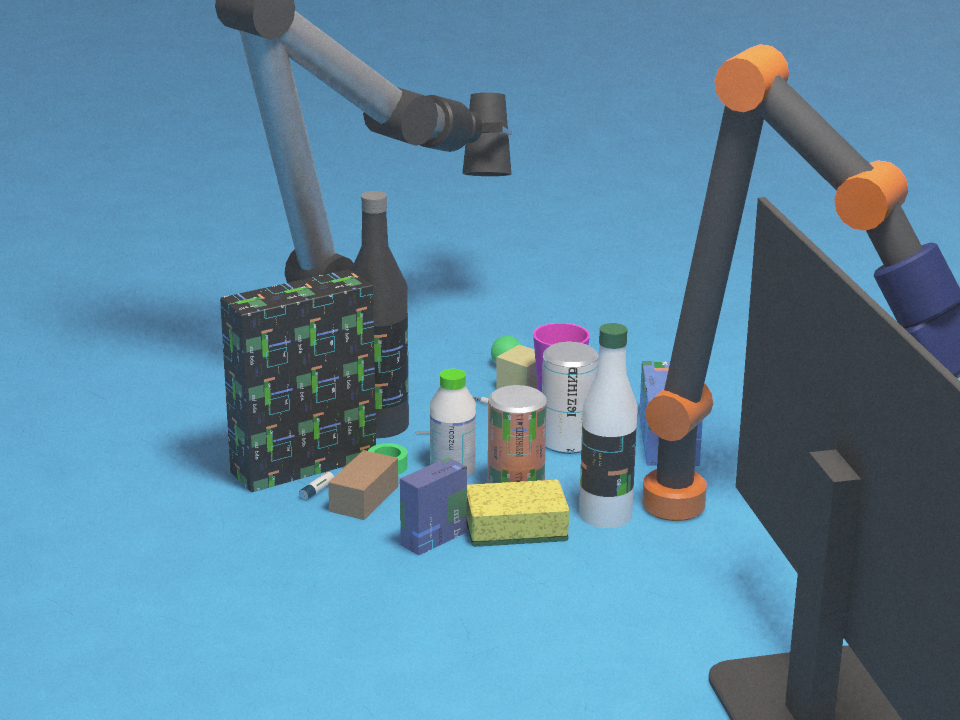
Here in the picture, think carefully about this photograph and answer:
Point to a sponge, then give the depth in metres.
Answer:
(517,513), 1.971 metres

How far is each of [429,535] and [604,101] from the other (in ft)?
5.510

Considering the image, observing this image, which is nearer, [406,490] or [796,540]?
[796,540]

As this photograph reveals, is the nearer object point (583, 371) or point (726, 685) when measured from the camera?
point (726, 685)

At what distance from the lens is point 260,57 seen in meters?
2.059

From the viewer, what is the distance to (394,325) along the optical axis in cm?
215.5

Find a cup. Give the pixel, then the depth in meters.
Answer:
(488,145), 2.371 meters

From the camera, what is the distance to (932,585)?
1.434m

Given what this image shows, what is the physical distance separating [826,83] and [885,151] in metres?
0.419

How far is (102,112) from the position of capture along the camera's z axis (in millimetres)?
3385

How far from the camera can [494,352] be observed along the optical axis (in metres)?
2.376

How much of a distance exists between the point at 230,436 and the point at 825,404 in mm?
774

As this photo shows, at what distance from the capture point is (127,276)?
2.668 metres

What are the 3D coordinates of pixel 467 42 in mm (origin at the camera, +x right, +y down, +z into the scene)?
(-27, -675, 3844)

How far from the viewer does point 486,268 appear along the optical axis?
106.54 inches

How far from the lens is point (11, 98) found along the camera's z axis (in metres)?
3.461

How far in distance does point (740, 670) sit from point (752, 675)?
0.53 inches

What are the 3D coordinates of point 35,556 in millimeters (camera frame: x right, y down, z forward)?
(-481, 213, 1958)

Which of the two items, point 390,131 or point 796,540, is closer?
point 796,540
